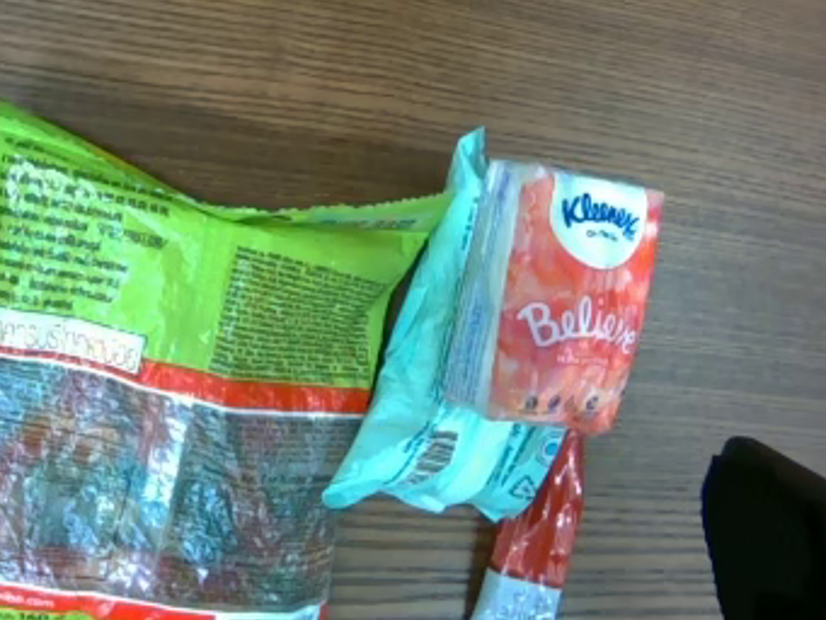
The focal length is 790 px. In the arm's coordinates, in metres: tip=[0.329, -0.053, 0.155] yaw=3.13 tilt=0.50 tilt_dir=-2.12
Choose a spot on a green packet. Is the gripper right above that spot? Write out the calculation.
Green packet: at (173, 323)
Spot straight below the gripper: (186, 303)
Error right in the picture ≈ -0.004 m
Error up in the picture ≈ -0.006 m
Picture right, in the arm's axes = (cos(yaw), sin(yaw)) = (cos(3.13), sin(3.13)) = (-1.000, 0.012)
Picture up, in the arm's axes = (-sin(yaw), cos(yaw)) = (-0.012, -1.000)
Move = error right * picture right + error up * picture up = -0.004 * (-1.000, 0.012) + (-0.006) * (-0.012, -1.000) = (0.004, 0.006) m
Goal = tip + move = (0.329, -0.053) + (0.004, 0.006) = (0.333, -0.047) m
Distance to move = sqrt(0.004^2 + 0.006^2) = 0.007 m
Lined up (within 0.02 m)? 0.007 < 0.02, so yes
